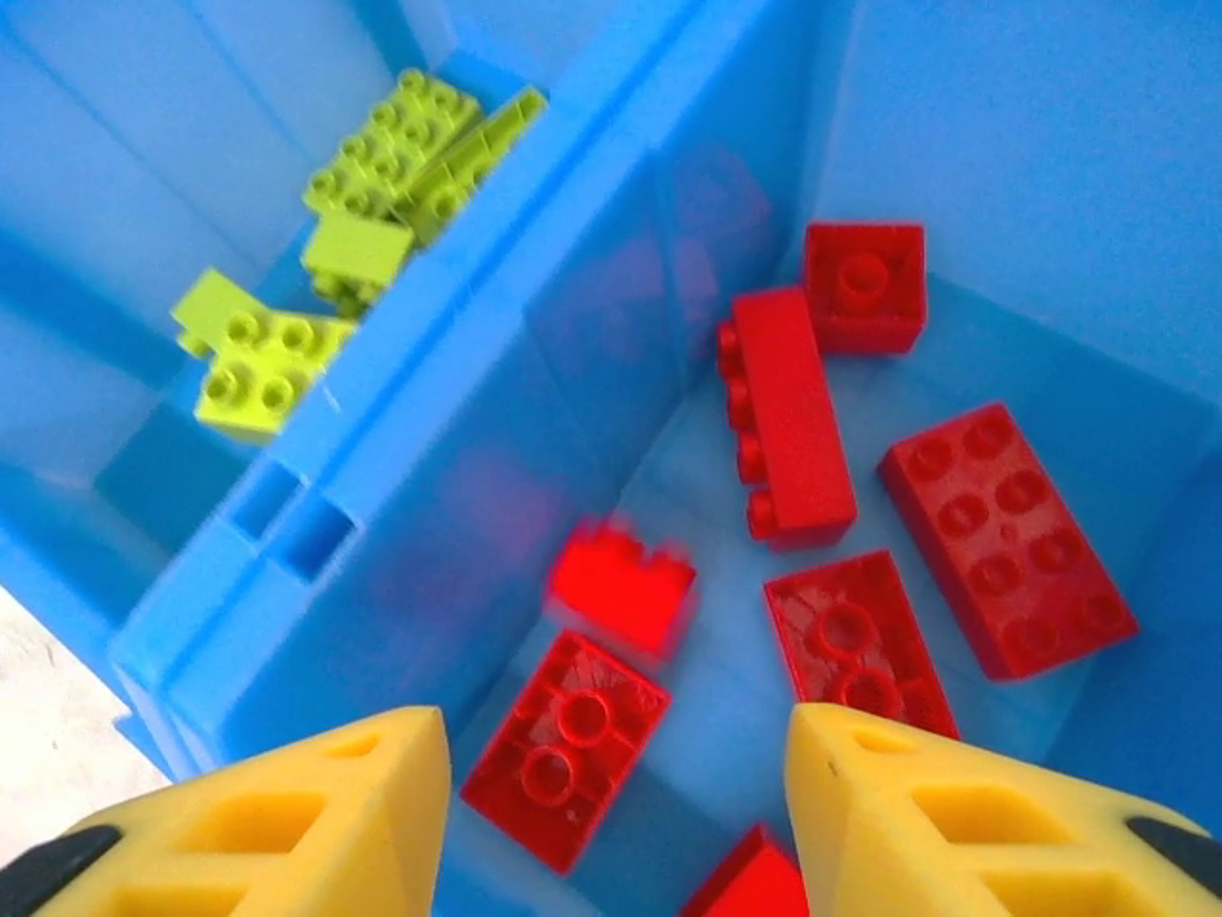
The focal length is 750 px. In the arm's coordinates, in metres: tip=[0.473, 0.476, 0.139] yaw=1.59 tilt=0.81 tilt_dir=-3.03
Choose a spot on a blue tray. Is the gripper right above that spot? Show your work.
Blue tray: at (308, 583)
Where the gripper would land: (649, 739)
Gap right in the image ≈ -0.046 m
Gap up in the image ≈ 0.022 m
Image right, in the arm's axes = (cos(yaw), sin(yaw)) = (cos(1.59), sin(1.59)) = (-0.019, 1.000)
Image up, in the arm's axes = (-sin(yaw), cos(yaw)) = (-1.000, -0.019)
Move = gap right × image right + gap up × image up = -0.046 × (-0.019, 1.000) + 0.022 × (-1.000, -0.019) = (-0.021, -0.046) m
Goal = tip + move = (0.473, 0.476) + (-0.021, -0.046) = (0.452, 0.430) m
Length of the move = √((-0.021)² + (-0.046)²) = 0.051 m
Lined up (within 0.02 m)? 0.051 ≥ 0.02, so no
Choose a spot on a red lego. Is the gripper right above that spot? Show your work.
Red lego: at (1033, 597)
Where the gripper would land: (649, 739)
Gap right in the image ≈ 0.093 m
Gap up in the image ≈ 0.031 m
Image right, in the arm's axes = (cos(yaw), sin(yaw)) = (cos(1.59), sin(1.59)) = (-0.019, 1.000)
Image up, in the arm's axes = (-sin(yaw), cos(yaw)) = (-1.000, -0.019)
Move = gap right × image right + gap up × image up = 0.093 × (-0.019, 1.000) + 0.031 × (-1.000, -0.019) = (-0.033, 0.092) m
Goal = tip + move = (0.473, 0.476) + (-0.033, 0.092) = (0.440, 0.568) m
Length of the move = √((-0.033)² + 0.092²) = 0.098 m
Lined up (within 0.02 m)? 0.098 ≥ 0.02, so no
